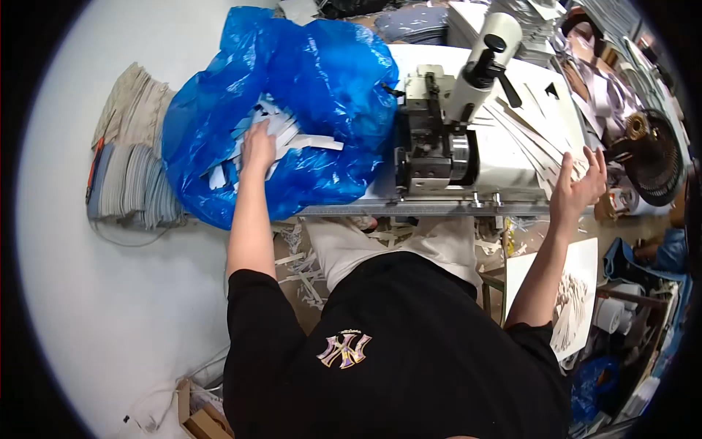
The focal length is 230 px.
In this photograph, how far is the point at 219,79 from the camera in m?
0.34

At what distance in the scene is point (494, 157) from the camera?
1.146 feet

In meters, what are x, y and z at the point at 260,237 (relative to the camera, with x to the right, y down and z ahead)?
(-0.177, 0.037, 0.370)

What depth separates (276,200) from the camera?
0.53 meters

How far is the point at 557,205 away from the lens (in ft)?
0.82

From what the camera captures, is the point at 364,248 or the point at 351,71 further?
the point at 364,248

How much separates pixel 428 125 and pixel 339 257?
419mm

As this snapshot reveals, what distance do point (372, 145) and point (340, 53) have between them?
228mm

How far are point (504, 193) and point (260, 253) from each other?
0.53m

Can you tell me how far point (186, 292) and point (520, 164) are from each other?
0.98 meters

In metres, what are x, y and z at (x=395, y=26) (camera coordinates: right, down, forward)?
(0.218, -1.163, 0.999)

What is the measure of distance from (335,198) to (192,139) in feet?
1.16

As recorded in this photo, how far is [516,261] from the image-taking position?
0.63 metres

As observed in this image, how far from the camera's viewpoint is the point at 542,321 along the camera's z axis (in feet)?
0.89

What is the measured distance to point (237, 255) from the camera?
0.34m

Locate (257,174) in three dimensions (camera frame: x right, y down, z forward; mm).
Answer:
(-206, -84, 413)

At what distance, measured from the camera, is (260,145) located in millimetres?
434

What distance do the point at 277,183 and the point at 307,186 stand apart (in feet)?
0.26

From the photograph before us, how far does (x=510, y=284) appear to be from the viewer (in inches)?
24.72
